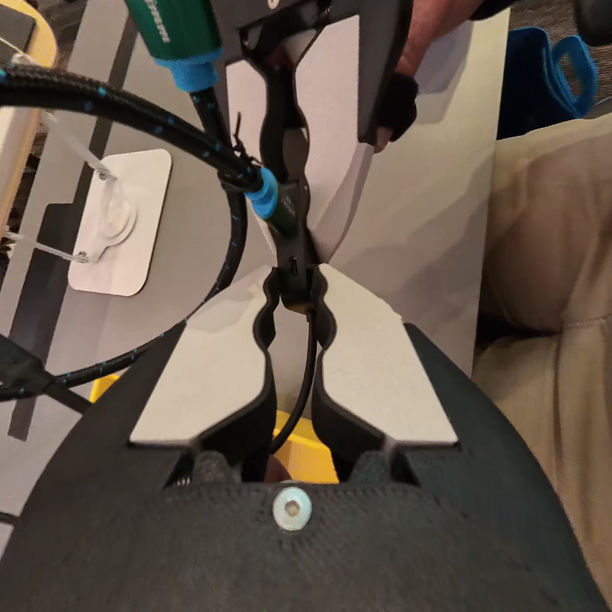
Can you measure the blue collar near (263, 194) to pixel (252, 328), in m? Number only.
0.047
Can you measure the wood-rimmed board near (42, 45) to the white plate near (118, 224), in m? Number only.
0.209
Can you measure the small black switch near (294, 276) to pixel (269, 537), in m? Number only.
0.095
